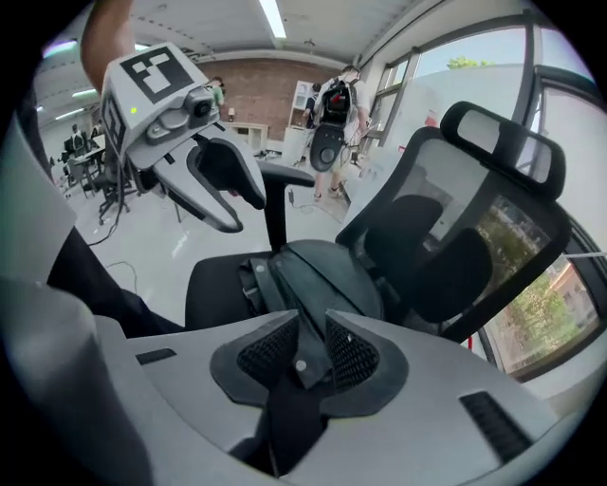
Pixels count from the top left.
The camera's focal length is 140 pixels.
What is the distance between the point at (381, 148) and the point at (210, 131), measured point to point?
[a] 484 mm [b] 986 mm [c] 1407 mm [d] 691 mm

b

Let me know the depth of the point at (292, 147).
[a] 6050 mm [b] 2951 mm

b

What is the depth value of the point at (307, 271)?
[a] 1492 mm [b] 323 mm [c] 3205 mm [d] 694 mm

b

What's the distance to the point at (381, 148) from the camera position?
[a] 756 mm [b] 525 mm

a

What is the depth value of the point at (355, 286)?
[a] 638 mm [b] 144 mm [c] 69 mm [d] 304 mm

d

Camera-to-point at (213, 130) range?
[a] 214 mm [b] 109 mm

b

